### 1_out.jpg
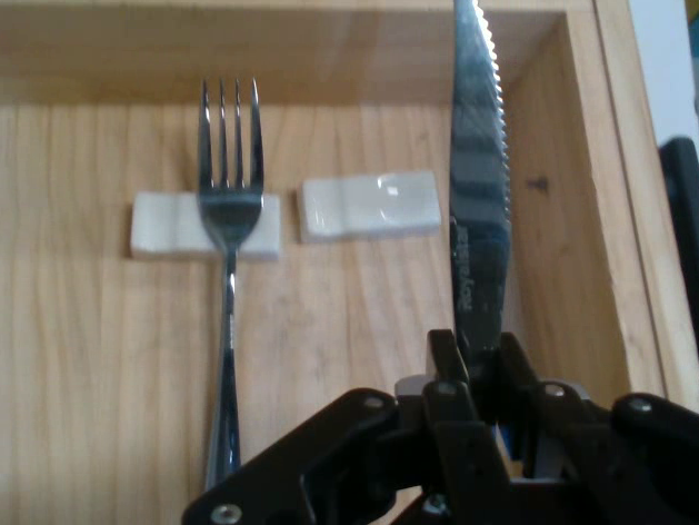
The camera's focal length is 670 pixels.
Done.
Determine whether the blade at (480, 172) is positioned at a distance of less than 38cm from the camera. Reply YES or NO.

YES.

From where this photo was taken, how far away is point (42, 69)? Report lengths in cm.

The camera sees point (42, 69) at a depth of 33.6cm.

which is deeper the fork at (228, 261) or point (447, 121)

Between point (447, 121) and the fork at (228, 261), the one that lies farther from the camera is point (447, 121).

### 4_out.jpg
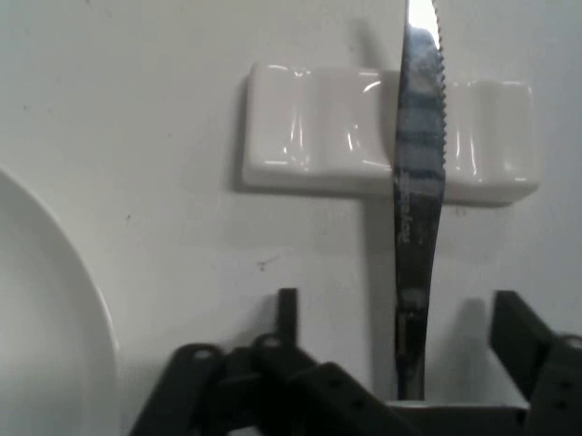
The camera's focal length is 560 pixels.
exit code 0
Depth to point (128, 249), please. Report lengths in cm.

The distance between the lens and point (128, 249) is 19.0cm.

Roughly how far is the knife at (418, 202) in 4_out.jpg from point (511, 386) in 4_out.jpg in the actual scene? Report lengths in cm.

Measured in 3D, the distance from the knife at (418, 202) in 4_out.jpg to point (511, 386) in 4_out.jpg is 7.2cm.

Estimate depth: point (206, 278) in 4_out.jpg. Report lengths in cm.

The camera sees point (206, 278) in 4_out.jpg at a depth of 19.1cm.

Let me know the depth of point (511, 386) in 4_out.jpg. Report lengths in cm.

From where the picture was taken, point (511, 386) in 4_out.jpg is about 19.3cm away.

